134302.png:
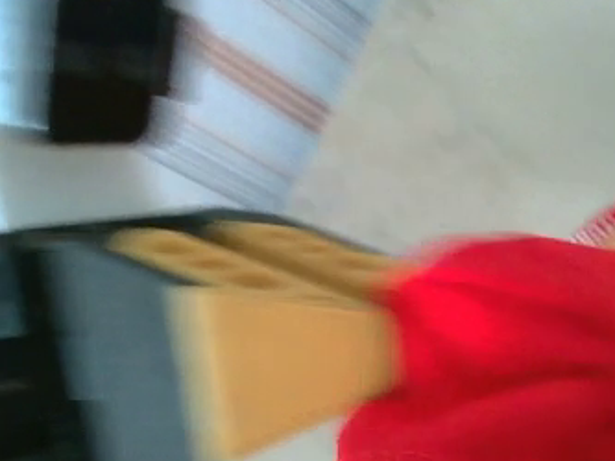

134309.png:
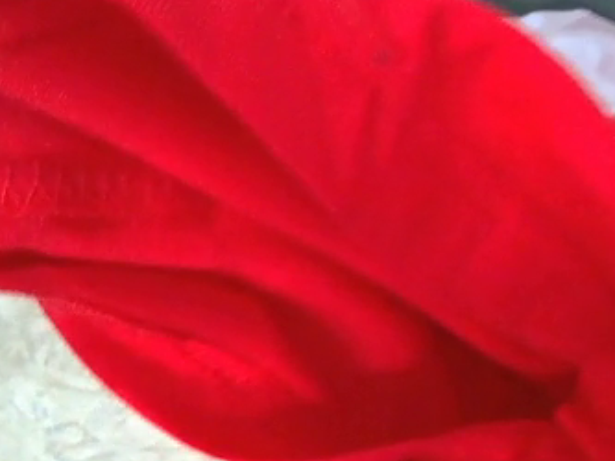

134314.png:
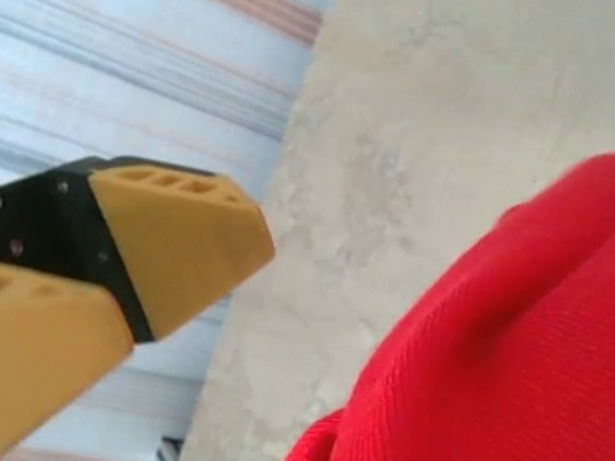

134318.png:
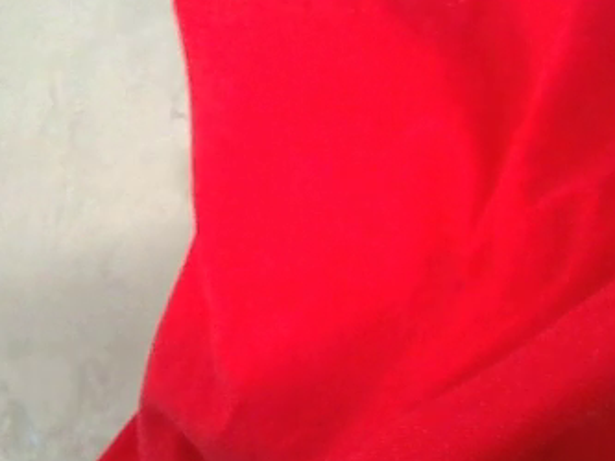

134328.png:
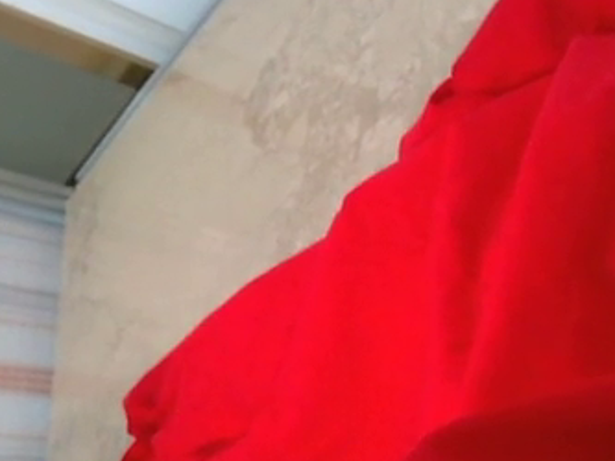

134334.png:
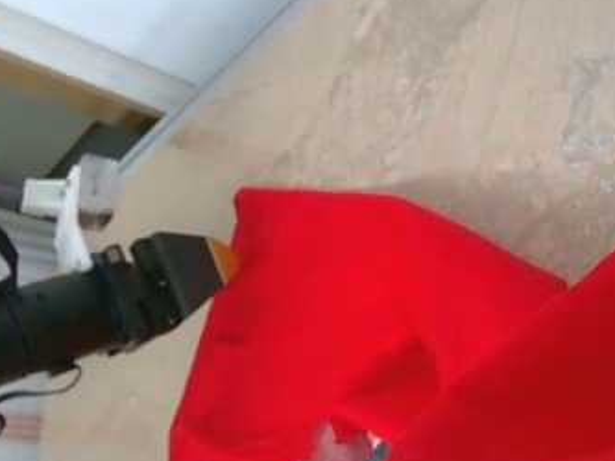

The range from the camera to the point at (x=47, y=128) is 350.7 cm.
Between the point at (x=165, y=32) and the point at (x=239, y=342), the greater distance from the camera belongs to the point at (x=165, y=32).
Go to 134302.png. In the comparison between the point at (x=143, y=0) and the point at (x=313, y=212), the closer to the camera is the point at (x=143, y=0).
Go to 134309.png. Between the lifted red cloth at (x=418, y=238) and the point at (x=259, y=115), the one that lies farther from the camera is the lifted red cloth at (x=418, y=238).
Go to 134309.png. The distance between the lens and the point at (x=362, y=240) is 10.7 cm.
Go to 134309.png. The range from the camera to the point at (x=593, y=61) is 22.5 cm.
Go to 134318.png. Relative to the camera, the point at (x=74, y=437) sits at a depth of 39.8 cm.
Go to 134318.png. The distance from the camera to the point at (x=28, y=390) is 43.4 cm.
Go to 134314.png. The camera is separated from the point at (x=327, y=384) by 52.6 cm.
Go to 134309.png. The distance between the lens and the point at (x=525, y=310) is 12.1 cm.
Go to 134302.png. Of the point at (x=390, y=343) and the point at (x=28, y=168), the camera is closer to the point at (x=390, y=343).
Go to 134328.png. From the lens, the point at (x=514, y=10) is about 31.8 cm away.
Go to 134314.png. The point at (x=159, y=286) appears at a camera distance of 23.6 cm.
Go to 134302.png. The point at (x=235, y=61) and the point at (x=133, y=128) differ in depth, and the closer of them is the point at (x=133, y=128).
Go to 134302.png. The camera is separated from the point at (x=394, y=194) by 58.4 cm.
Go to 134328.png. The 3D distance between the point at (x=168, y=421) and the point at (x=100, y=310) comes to 27.6 cm.
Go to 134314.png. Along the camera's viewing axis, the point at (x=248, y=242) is 21.7 cm out.
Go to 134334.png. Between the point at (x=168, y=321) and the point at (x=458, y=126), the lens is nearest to the point at (x=458, y=126).
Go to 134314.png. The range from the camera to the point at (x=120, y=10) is 72.0 cm.
